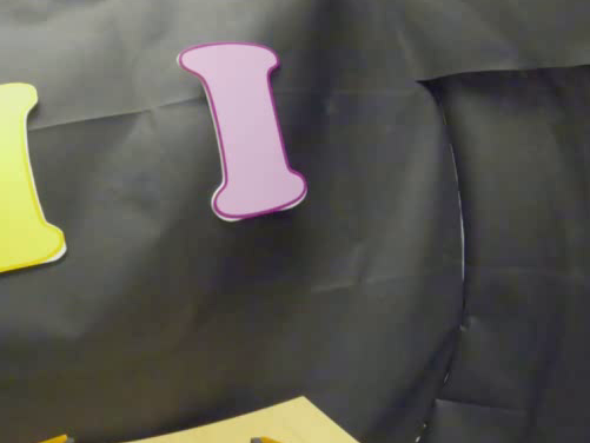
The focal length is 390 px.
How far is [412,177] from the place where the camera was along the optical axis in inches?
28.00

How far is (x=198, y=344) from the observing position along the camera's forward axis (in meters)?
0.523

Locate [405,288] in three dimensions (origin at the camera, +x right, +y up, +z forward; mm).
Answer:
(216, -130, 688)

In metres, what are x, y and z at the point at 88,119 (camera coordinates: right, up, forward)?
(-0.282, 0.180, 0.474)

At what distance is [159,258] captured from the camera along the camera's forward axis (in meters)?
0.495

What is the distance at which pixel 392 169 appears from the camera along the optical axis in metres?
0.691

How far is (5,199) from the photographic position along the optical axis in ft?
1.326

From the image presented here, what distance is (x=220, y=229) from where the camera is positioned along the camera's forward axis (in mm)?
538

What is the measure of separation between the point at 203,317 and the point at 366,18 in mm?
772

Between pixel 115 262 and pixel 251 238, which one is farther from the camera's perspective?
pixel 251 238

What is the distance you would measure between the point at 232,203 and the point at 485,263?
0.540 meters

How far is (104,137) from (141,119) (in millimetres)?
64

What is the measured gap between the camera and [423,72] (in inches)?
29.73

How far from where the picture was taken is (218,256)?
0.536 m

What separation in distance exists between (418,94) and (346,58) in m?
0.184

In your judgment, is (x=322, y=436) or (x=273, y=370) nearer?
(x=322, y=436)

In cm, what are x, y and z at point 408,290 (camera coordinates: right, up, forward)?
(22.2, -13.5, 69.0)

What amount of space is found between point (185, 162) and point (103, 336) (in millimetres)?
308

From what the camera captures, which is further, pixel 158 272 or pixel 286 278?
pixel 286 278

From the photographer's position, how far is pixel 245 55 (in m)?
0.558

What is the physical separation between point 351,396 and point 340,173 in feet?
1.498
